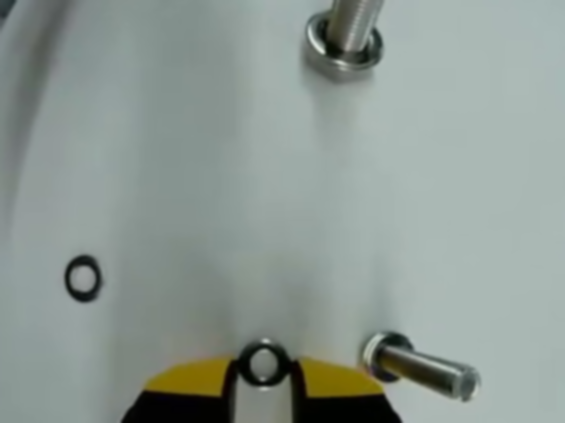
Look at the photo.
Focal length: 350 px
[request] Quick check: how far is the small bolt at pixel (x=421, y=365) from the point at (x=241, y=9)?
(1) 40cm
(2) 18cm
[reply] (2)
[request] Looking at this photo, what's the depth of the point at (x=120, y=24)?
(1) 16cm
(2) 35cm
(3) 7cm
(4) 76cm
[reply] (1)
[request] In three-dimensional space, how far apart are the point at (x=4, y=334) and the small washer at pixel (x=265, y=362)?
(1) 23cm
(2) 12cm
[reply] (2)
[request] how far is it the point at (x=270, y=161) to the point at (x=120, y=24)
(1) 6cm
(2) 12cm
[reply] (2)
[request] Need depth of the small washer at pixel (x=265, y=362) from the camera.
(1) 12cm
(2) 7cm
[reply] (1)
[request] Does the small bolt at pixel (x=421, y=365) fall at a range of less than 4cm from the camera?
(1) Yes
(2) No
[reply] (2)
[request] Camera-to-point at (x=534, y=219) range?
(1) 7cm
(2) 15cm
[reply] (2)
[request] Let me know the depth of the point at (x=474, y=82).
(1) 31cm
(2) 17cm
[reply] (2)
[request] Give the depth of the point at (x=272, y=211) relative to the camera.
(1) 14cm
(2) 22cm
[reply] (1)
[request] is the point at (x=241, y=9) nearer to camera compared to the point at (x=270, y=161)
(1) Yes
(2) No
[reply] (2)
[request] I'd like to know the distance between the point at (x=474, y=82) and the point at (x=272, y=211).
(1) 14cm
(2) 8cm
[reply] (1)
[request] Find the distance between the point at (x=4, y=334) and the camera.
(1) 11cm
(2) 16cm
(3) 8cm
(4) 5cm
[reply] (1)
